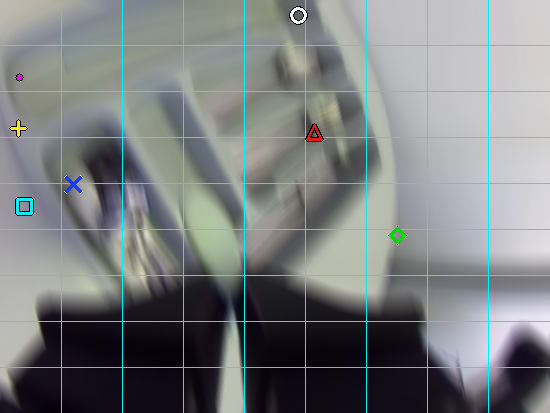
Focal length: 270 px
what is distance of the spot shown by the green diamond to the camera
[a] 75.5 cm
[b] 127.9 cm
a
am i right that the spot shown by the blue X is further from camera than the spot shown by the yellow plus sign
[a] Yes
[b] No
a
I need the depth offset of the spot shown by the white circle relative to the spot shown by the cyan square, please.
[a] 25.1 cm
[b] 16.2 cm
b
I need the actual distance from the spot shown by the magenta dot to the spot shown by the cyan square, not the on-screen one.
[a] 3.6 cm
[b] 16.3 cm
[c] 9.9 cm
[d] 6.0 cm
c
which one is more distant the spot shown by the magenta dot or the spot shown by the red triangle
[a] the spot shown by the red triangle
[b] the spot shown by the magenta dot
a
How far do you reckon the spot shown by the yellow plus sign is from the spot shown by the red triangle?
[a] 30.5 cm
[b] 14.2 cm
a
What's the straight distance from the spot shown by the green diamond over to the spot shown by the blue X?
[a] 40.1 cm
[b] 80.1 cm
b
